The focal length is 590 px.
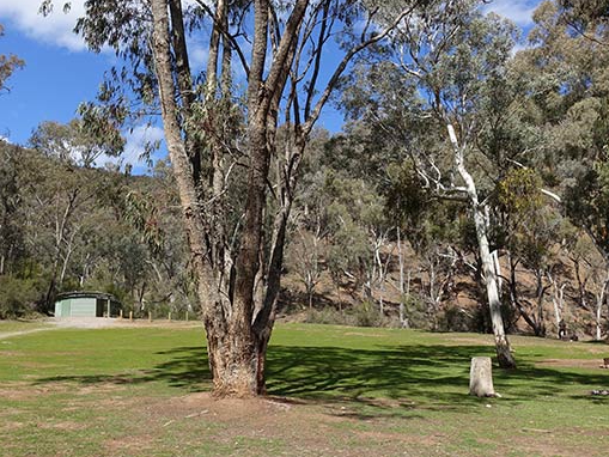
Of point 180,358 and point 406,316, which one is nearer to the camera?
point 180,358

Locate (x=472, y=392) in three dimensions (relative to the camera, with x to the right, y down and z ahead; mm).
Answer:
(2857, 2831, 10574)

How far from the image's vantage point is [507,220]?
91.3 ft

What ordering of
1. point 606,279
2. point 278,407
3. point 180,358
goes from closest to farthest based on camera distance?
point 278,407, point 180,358, point 606,279

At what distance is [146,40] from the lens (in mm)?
13082

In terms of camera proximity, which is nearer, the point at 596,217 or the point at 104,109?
the point at 104,109

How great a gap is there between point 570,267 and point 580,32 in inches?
1609

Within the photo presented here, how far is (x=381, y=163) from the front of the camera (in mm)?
21272

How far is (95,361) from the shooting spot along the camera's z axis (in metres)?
15.8

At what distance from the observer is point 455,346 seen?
23.9m

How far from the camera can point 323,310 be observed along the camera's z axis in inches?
2021

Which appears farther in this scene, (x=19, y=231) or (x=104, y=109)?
(x=19, y=231)

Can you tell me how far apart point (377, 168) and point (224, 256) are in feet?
41.8

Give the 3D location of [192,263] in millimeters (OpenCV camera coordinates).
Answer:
(-1799, 564, 9372)

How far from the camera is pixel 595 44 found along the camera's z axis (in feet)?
138

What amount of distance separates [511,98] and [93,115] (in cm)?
1319

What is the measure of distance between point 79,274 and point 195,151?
5746cm

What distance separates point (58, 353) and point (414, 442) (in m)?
15.0

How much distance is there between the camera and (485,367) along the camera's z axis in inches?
411

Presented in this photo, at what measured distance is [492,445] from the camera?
6.46 metres

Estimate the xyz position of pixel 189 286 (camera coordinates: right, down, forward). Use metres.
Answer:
(-9.10, 4.59, 46.39)

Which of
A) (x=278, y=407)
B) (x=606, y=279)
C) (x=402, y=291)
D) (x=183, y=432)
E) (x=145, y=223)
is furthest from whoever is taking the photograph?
(x=402, y=291)

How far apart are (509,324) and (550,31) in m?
26.5
